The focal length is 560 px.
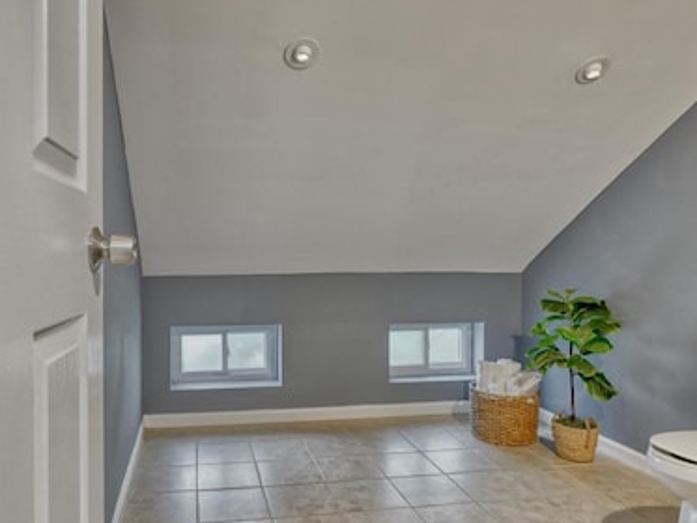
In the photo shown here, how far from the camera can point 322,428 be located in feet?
11.0

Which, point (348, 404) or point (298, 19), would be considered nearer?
point (298, 19)

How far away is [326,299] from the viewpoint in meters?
3.48

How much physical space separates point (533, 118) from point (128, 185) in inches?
73.7

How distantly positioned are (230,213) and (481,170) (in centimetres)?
128

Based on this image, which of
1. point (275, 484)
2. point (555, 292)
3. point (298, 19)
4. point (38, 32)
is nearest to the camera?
point (38, 32)

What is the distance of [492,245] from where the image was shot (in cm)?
348

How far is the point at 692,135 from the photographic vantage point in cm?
260

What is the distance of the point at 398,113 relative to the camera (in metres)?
2.46

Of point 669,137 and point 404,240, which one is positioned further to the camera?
point 404,240

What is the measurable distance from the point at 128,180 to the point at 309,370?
64.1 inches

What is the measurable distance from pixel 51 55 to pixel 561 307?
2865 mm

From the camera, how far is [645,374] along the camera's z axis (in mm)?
2817

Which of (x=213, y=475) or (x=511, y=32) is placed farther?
(x=213, y=475)

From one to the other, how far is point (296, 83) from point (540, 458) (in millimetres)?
2238

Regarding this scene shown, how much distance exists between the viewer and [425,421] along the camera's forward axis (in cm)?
354

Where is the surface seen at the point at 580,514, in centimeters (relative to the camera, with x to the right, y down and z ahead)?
(93, 103, 239)

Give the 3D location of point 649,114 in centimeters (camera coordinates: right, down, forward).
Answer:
(134, -66, 266)

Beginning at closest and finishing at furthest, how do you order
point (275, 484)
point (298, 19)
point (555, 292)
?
point (298, 19) → point (275, 484) → point (555, 292)

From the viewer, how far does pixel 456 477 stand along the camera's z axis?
2.72 m

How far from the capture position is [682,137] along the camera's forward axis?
2.64 m

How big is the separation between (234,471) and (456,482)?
41.3 inches

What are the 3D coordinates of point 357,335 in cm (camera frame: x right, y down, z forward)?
(4, 46, 354)
